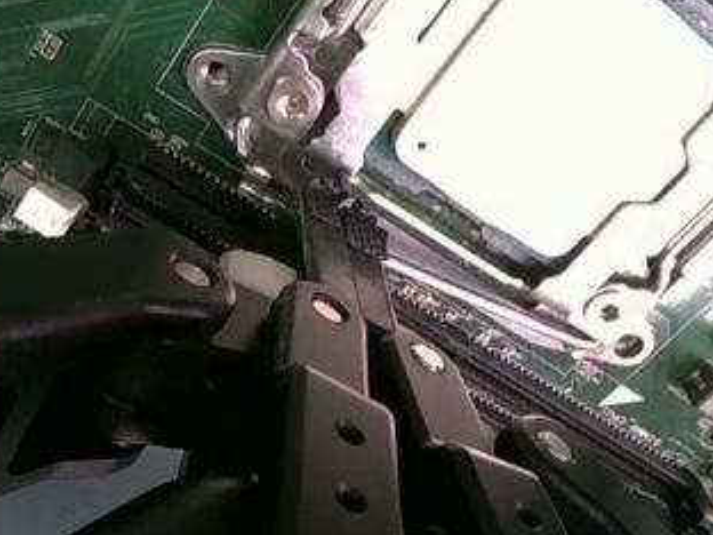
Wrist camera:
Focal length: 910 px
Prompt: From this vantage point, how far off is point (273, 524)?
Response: 0.076 m

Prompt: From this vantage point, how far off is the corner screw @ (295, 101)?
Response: 0.147 m

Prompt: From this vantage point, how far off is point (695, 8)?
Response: 0.147 m

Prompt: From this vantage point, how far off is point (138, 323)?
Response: 0.099 m

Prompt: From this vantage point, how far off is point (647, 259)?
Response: 0.169 m

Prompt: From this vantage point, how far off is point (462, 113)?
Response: 0.147 m

